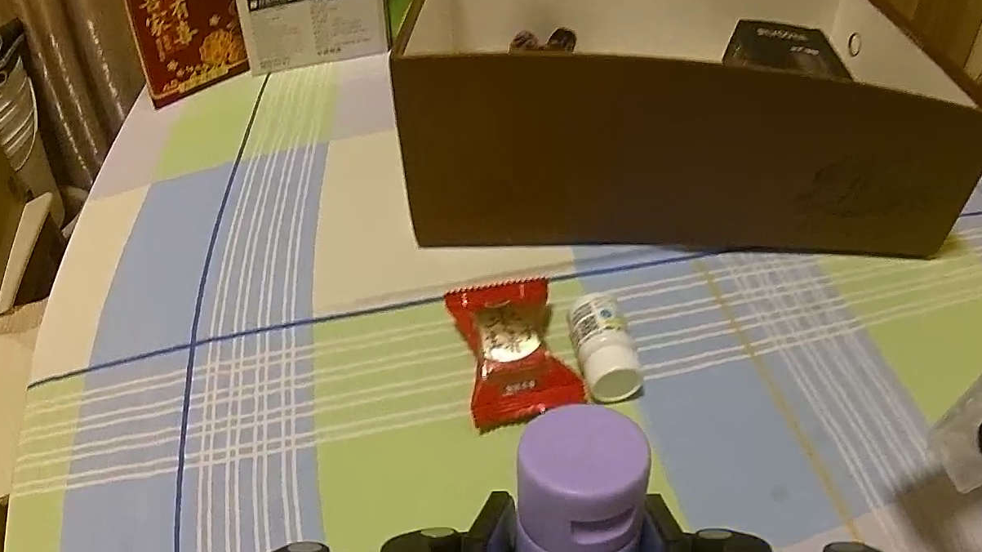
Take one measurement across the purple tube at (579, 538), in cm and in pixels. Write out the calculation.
Real size ≈ 2.5 cm
Endpoints: (516, 534), (638, 542)
Size in the image = √((638 − 516)² + (542 − 534)²) = 122 px
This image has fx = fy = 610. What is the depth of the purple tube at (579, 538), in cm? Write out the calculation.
Distance from the camera = focal length × real size / size in the image = 610 × 2.5 / 122 = 12.5 cm
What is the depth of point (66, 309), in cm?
29.1
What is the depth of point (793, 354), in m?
0.311
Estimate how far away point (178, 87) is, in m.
0.430
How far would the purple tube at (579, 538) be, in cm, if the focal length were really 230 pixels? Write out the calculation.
Distance from the camera = focal length × real size / size in the image = 230 × 2.5 / 122 = 4.7 cm
